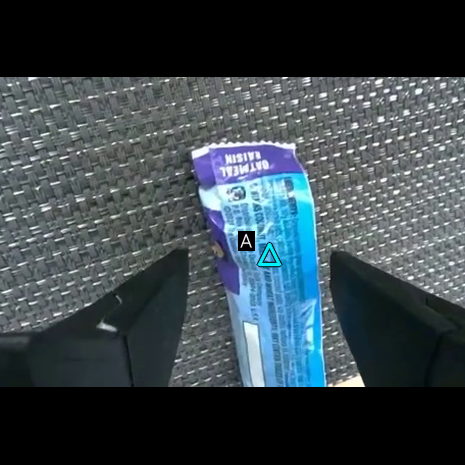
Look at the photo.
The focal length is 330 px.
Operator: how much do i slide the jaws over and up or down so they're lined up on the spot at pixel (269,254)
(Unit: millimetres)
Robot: right 1 millimeter / up 11 millimeters
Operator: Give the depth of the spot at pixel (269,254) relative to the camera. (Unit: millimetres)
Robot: about 93 millimeters
